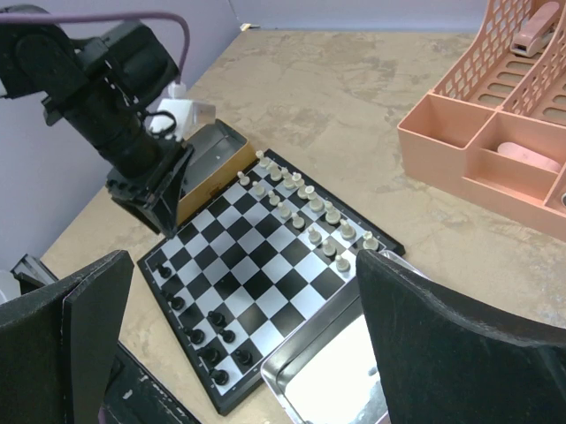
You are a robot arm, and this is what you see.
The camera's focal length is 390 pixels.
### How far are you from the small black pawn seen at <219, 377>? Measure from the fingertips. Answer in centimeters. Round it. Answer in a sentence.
From the end effector fingertips to the small black pawn seen at <219, 377> it is 34 centimeters.

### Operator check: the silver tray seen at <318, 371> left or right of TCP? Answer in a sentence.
To line up with the silver tray seen at <318, 371>, the gripper must shift right.

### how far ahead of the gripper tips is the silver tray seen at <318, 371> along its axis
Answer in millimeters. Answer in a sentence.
In the pointing direction, the distance still to close between the jaws and the silver tray seen at <318, 371> is 48 millimeters.

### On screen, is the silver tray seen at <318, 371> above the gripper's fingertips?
No.

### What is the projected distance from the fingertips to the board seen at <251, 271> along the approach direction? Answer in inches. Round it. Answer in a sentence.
Along the gripper's pointing direction, the board seen at <251, 271> lies ahead of the fingertips by 7 inches.

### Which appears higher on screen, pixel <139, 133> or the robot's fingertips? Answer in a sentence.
Pixel <139, 133> is higher in the picture.

